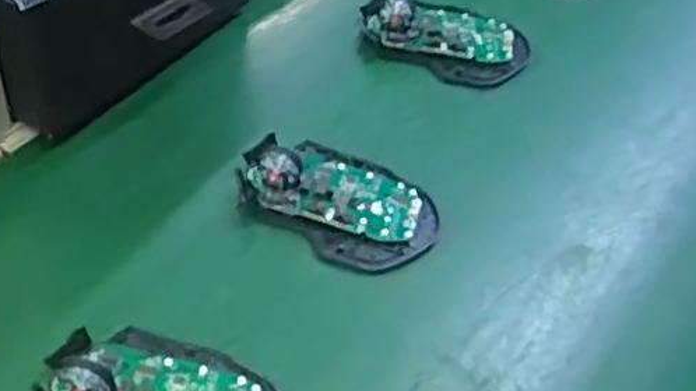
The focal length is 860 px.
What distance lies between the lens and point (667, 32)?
2.212 feet

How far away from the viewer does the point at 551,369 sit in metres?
0.452

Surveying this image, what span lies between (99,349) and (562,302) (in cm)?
25.0

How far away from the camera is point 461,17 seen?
62.7cm

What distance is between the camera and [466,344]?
463 millimetres

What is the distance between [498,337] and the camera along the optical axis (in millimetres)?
469

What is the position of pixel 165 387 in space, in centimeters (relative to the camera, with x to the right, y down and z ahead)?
(-8.7, 9.1, 40.6)

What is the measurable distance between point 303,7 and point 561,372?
32.4cm

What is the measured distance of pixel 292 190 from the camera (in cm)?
49.0

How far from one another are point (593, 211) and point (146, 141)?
0.912ft

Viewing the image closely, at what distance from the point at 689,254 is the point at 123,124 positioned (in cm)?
34.8

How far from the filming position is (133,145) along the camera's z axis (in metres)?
0.508

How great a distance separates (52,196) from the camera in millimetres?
480

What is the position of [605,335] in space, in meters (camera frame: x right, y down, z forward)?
(0.139, 0.076, 0.476)

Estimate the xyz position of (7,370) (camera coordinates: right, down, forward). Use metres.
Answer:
(-0.167, 0.086, 0.412)

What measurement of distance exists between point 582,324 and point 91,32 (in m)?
0.318

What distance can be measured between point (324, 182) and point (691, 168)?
0.797ft

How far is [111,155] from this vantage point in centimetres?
50.1
